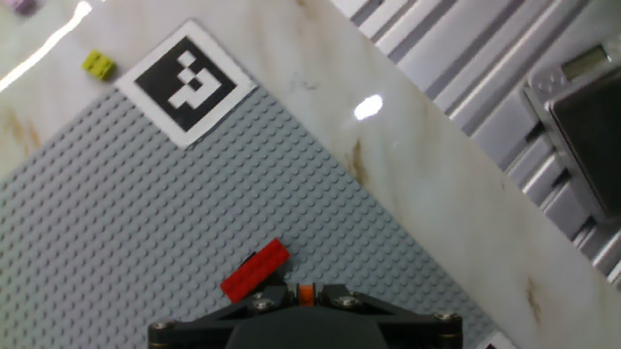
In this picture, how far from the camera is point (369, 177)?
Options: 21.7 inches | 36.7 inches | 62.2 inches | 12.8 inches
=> 12.8 inches
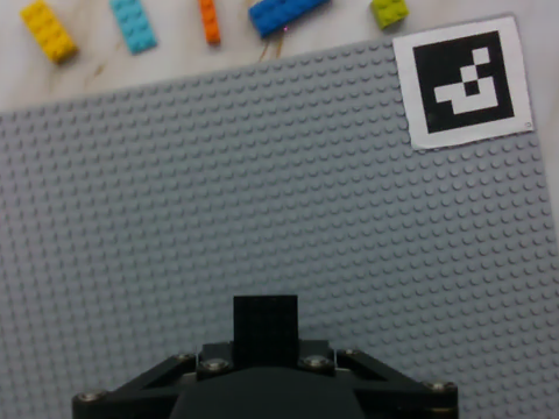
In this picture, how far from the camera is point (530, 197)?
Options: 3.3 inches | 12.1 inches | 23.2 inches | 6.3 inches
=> 12.1 inches
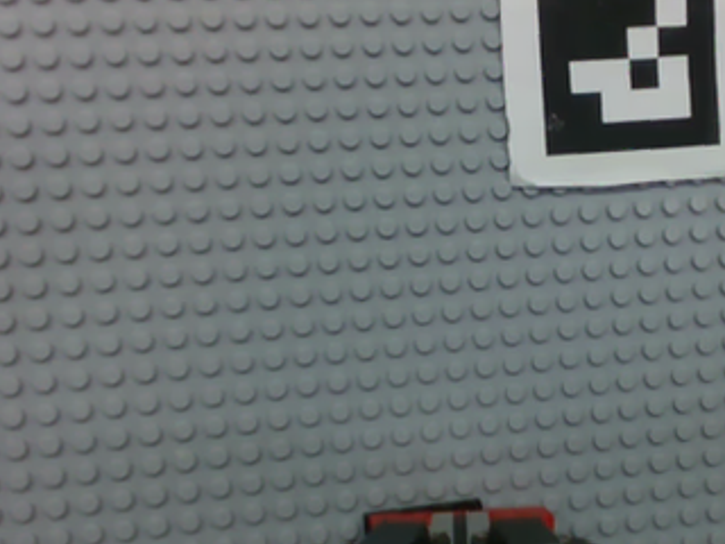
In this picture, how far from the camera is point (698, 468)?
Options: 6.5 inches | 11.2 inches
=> 11.2 inches
